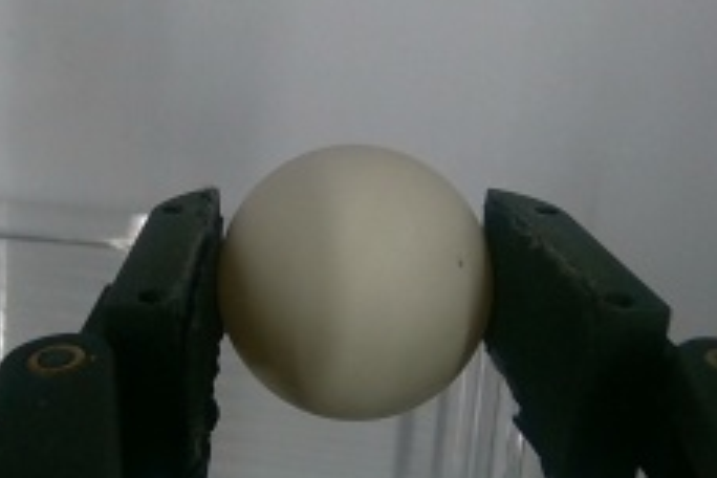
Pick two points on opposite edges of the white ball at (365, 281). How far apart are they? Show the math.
Physical span ≈ 3.3 cm
Opposite edges: (221, 281), (489, 281)
Span in pixels = 489 − 221 = 268 px
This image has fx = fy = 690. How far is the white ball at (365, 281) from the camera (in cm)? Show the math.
Distance from the camera = focal length × physical span ÷ span in pixels = 690 × 3.3 ÷ 268 = 8.5 cm
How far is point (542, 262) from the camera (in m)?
0.07
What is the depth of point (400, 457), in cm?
29.7
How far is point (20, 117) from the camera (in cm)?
30.3
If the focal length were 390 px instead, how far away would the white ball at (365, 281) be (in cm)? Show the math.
Distance from the camera = focal length × physical span ÷ span in pixels = 390 × 3.3 ÷ 268 = 4.8 cm
